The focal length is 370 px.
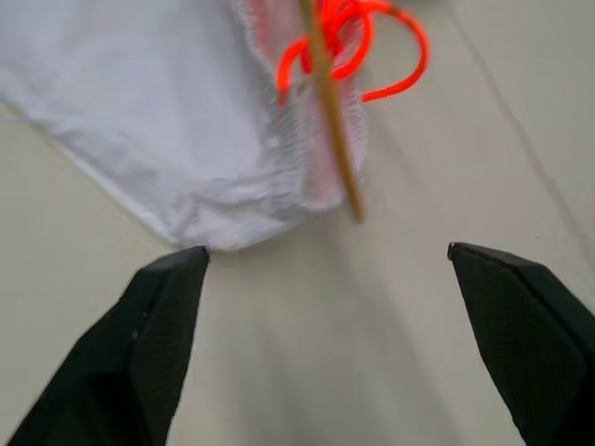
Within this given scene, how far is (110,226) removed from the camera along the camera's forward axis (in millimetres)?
197

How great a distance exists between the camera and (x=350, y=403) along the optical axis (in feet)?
0.612

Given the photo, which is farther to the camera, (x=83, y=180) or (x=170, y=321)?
(x=83, y=180)

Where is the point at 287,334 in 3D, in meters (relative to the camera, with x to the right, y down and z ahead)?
(-0.003, 0.057, 0.189)

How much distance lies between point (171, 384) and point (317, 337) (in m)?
0.127

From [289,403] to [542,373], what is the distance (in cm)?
14.2

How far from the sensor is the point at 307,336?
7.48 inches

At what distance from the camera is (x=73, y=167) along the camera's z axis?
0.670ft

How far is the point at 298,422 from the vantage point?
182 mm

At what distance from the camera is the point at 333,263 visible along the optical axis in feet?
0.643

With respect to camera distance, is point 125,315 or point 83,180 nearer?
point 125,315

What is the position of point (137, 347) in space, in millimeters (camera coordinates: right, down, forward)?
(-26, 20, 60)

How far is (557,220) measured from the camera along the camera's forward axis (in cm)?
22.8

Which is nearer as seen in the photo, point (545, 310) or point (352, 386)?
point (545, 310)

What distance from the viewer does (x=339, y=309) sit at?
0.193 m

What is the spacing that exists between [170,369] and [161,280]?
0.058 feet

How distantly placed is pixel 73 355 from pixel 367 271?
0.157 m

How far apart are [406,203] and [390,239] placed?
2.4 centimetres

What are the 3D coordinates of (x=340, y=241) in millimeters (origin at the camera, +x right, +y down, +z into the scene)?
(26, 9, 198)

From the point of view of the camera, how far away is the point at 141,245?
0.636ft
